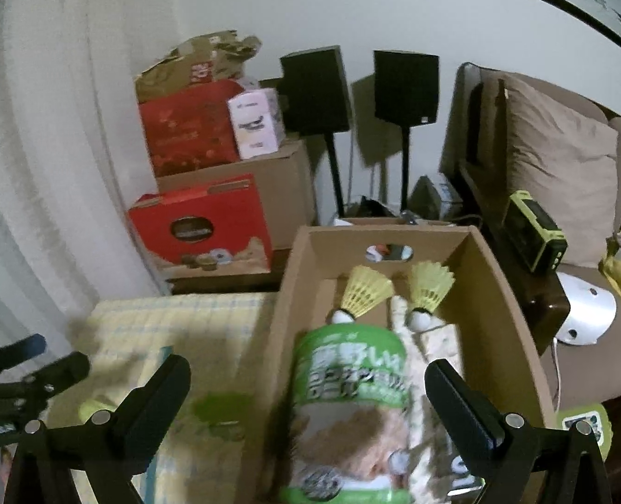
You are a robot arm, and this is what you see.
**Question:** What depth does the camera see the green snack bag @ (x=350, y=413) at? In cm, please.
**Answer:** 16.2

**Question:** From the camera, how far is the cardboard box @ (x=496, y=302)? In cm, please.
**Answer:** 24.8

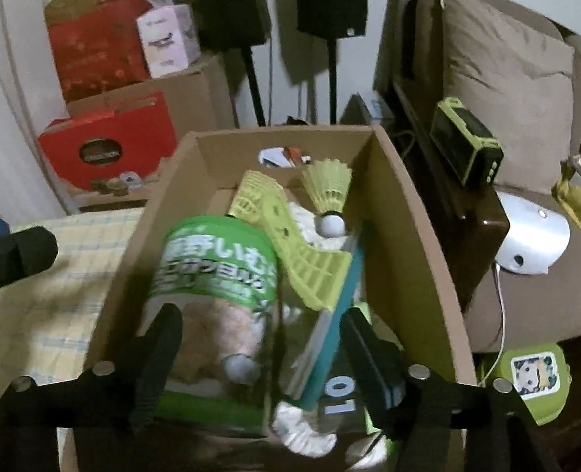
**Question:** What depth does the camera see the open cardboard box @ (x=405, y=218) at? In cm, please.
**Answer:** 24.6

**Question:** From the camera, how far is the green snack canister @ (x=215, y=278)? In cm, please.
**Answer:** 18.4

